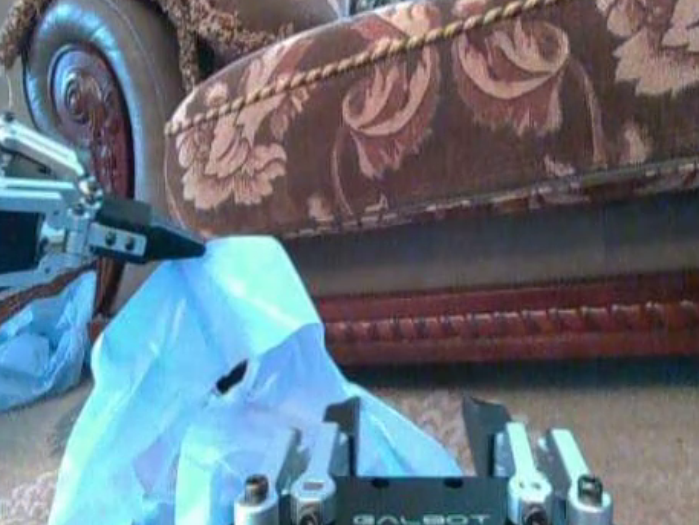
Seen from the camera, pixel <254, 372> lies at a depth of twenty-seven centimetres.
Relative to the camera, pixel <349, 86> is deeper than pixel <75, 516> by forty-two centimetres.
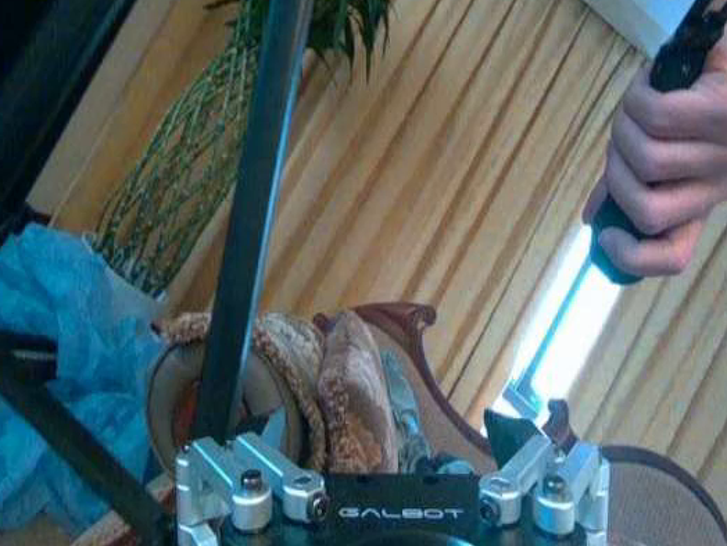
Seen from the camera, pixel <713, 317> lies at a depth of two hundred thirty centimetres.
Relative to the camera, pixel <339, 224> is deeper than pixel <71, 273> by one hundred one centimetres.
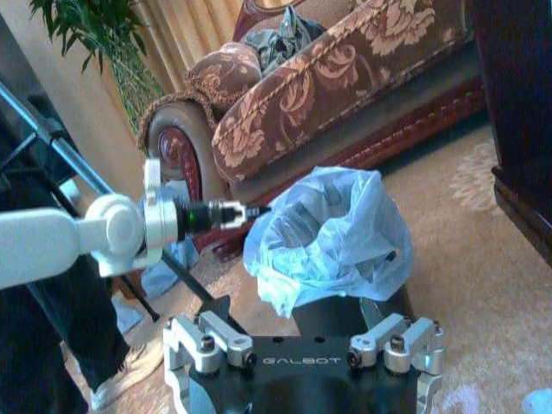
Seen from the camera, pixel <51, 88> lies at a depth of two hundred twenty-nine centimetres.
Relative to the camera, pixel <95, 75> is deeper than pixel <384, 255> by two hundred eighteen centimetres.
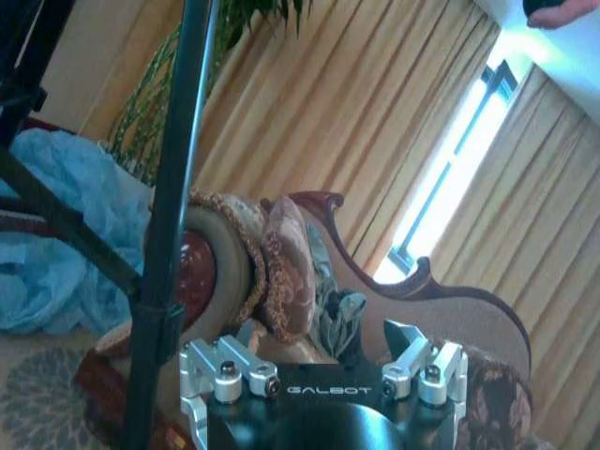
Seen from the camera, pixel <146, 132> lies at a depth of one hundred seventy-seven centimetres.
